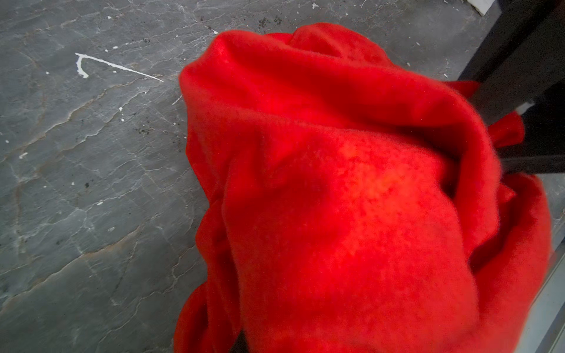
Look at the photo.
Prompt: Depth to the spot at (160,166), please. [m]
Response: around 0.150 metres

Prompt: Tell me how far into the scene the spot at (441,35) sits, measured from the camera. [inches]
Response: around 11.9 inches

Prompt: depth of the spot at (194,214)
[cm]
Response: around 14.4 centimetres

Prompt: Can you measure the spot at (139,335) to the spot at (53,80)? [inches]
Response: around 7.3 inches

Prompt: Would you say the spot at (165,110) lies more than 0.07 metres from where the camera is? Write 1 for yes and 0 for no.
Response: 1

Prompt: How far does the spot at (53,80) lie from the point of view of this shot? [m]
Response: around 0.153 metres

